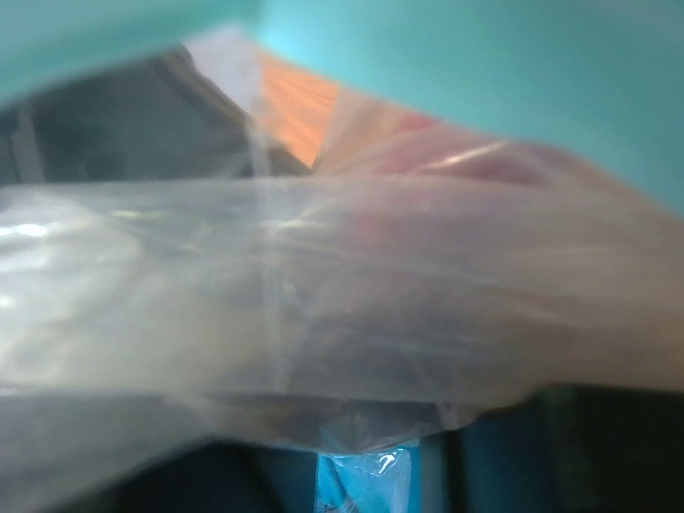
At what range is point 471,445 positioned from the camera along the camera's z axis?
3.9 cm

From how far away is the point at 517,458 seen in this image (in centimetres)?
3.0

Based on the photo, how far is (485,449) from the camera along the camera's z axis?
3.5 centimetres

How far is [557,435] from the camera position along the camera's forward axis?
3.1 cm

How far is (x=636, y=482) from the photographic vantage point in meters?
0.029

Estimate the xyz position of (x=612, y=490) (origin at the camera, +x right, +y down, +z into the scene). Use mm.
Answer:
(18, 15, 29)

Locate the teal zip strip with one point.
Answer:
(561, 96)

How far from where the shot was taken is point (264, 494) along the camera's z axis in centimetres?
5.2

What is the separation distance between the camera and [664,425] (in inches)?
1.22

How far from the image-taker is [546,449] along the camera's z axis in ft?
0.101
